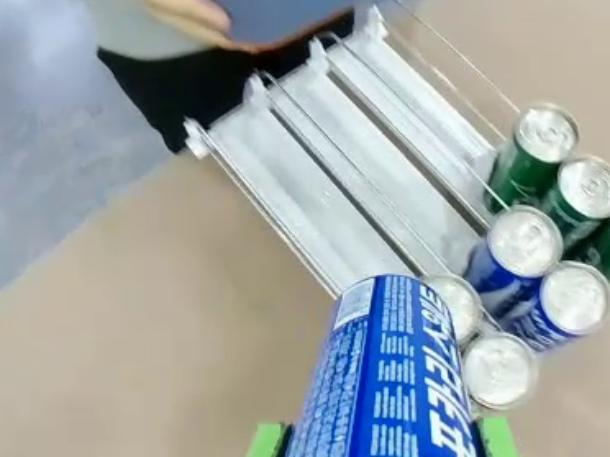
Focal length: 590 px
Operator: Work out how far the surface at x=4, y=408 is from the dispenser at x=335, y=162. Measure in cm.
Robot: The distance is about 40.3 centimeters.
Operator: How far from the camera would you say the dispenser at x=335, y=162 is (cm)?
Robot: I'd say 56.4 centimeters.
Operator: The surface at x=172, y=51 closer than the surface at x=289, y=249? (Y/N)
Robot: N.
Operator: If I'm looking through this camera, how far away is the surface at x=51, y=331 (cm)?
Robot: Close to 53.0 centimeters.
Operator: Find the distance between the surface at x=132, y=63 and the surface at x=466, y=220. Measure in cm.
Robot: They're about 42.0 centimeters apart.
